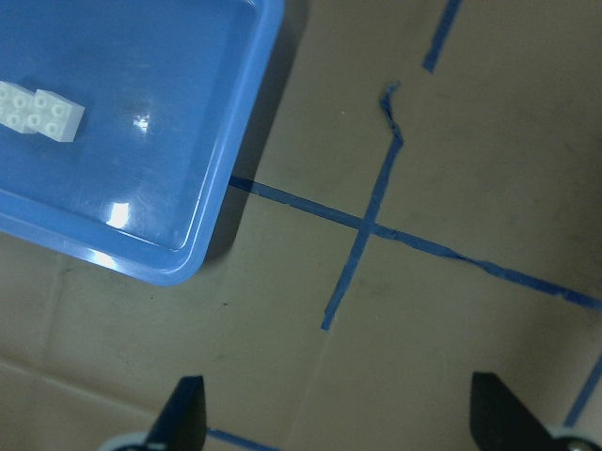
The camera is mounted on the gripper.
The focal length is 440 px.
### I want to know how far the spot at pixel (113,405) is from the camera.
Options: 87.8 centimeters | 182.5 centimeters | 42.2 centimeters
42.2 centimeters

### The spot at pixel (113,405) is how far from the spot at pixel (306,362)?
Options: 39.4 centimeters | 9.6 centimeters | 19.4 centimeters
19.4 centimeters

### The spot at pixel (514,117) from the spot at pixel (162,30), distance?
Options: 6.8 centimeters | 14.1 centimeters | 29.1 centimeters
29.1 centimeters

### camera to the spot at pixel (306,362) distance pls
Options: 80.3 centimeters | 39.9 centimeters
39.9 centimeters

### Let me check the distance from the spot at pixel (516,69) to the spot at pixel (513,161).
Options: 7.1 centimeters | 14.7 centimeters
7.1 centimeters

